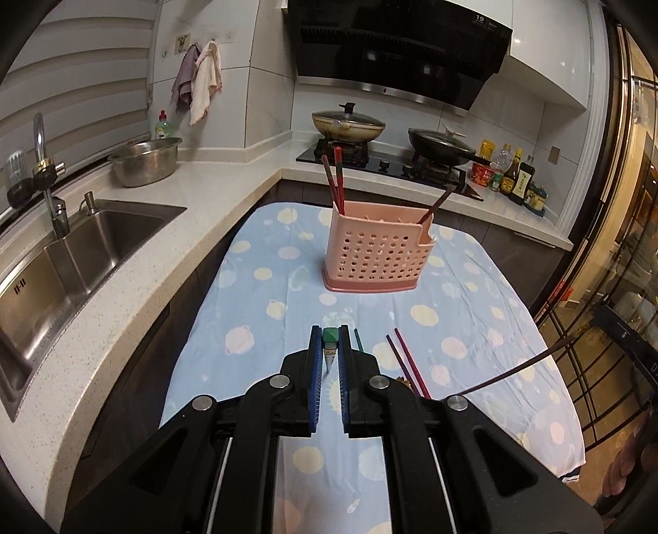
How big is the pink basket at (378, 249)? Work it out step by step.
Real span ≈ 15.7 cm
Opposite edges: (374, 292), (384, 204)
Span in the image = √((384 - 374)² + (292 - 204)²) = 89 px
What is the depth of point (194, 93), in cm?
60.3
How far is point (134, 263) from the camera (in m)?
0.331
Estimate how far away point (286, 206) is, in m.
0.638
